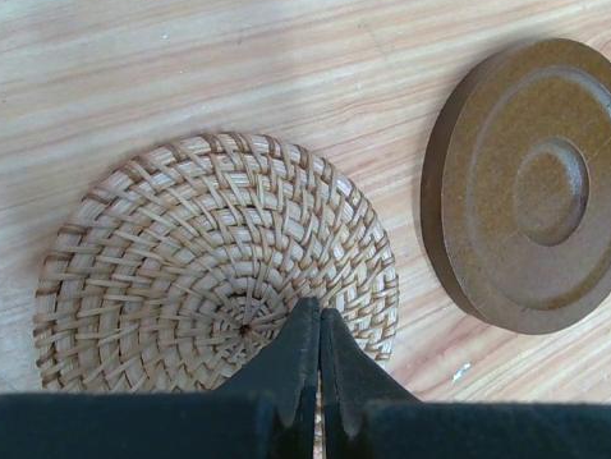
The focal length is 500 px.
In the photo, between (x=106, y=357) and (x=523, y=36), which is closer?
(x=106, y=357)

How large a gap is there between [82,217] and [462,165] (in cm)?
11.6

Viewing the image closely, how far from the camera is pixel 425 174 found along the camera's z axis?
169 millimetres

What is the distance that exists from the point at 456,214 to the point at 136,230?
0.101m

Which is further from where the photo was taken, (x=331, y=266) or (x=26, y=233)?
(x=331, y=266)

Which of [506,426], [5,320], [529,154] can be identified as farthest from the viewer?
[529,154]

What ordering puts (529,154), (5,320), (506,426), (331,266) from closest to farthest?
(506,426), (5,320), (331,266), (529,154)

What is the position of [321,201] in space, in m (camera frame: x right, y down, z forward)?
(0.005, -0.008, 0.149)

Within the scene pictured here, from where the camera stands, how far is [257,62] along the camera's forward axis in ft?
0.472

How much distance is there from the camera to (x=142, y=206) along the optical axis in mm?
129

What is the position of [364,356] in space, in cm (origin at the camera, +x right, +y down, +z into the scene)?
(1.2, 2.5, 9.9)

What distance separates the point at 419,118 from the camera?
168mm

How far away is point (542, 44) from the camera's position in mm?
175

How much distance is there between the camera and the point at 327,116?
0.505 feet

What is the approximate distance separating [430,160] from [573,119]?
0.214ft

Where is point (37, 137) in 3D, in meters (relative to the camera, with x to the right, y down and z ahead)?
(-0.065, -0.022, 0.124)

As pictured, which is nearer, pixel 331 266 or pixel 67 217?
pixel 67 217

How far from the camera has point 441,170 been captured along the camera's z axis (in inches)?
6.39

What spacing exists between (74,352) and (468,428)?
11.7 cm

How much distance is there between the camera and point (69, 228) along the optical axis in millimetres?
124

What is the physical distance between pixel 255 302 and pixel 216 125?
5.1 centimetres

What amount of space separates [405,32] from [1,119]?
0.119 meters

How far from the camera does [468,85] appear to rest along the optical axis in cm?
16.8
